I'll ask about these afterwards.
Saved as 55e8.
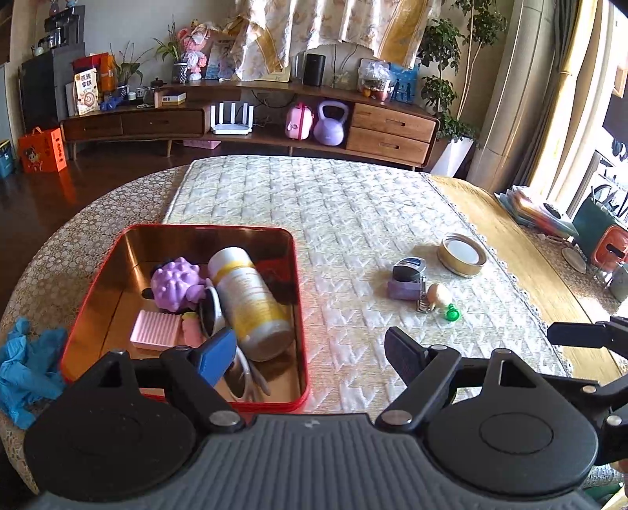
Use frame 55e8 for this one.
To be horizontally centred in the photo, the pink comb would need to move right.
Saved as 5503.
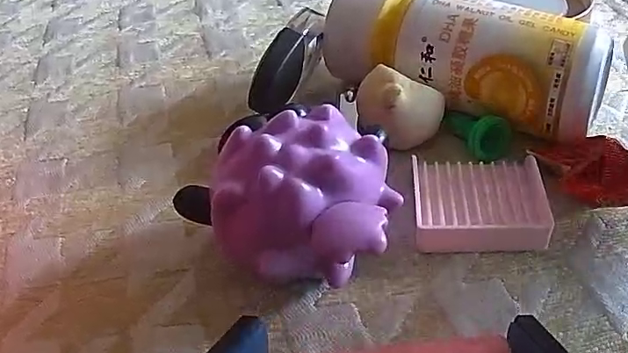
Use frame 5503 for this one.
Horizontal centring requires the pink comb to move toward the left.
